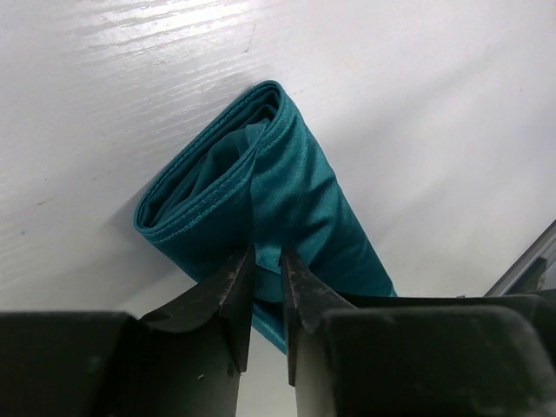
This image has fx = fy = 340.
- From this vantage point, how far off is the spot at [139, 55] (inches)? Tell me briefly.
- Depth: 4.7 inches.
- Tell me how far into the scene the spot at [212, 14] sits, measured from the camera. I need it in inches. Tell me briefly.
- Approximately 5.1 inches.
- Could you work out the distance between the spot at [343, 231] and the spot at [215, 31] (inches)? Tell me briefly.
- About 4.7 inches apart.
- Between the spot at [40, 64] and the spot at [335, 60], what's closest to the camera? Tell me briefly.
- Should be the spot at [40, 64].
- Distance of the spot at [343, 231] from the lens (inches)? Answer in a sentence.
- That's 7.6 inches.
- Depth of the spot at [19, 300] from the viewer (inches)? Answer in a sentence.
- Its depth is about 4.8 inches.
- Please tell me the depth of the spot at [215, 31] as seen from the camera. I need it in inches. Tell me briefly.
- Around 5.2 inches.
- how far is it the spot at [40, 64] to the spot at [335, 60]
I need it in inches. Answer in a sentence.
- It comes to 4.9 inches.
